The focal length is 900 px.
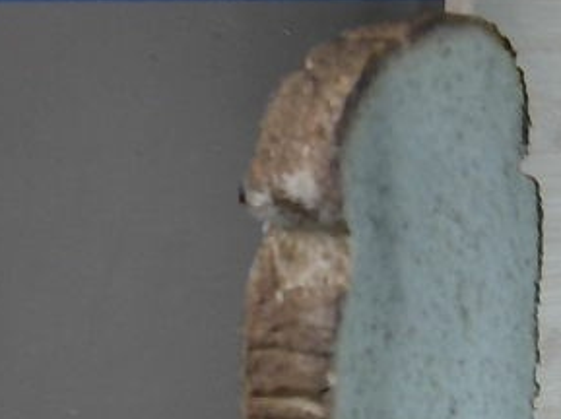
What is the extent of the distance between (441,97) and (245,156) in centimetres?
11.1

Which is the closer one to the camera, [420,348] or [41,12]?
[420,348]

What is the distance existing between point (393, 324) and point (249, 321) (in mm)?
36

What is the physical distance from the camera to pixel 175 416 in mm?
339

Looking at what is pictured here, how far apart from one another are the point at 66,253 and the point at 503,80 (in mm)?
156

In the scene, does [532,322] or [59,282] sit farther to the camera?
[59,282]

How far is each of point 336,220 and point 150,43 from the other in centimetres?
12.8

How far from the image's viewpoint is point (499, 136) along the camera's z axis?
25.0 centimetres

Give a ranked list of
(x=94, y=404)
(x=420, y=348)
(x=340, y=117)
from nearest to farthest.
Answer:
(x=340, y=117) < (x=420, y=348) < (x=94, y=404)

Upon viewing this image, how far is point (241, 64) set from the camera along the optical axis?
0.321m

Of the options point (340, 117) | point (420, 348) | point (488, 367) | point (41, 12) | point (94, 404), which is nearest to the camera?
point (340, 117)

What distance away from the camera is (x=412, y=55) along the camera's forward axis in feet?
0.729

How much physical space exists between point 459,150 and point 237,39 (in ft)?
0.365

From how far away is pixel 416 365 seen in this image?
231 millimetres

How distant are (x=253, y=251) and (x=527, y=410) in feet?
0.381

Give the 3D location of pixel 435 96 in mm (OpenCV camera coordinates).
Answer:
(39, -28, 229)

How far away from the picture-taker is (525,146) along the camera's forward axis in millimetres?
260

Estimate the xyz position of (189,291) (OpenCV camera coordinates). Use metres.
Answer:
(-0.034, 0.031, 0.331)

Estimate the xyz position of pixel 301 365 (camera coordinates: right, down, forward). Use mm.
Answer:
(5, 36, 207)

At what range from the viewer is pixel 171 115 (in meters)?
0.315

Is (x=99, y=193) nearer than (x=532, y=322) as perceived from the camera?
No

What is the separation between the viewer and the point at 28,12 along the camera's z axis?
0.953 feet

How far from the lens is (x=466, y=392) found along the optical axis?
248 millimetres
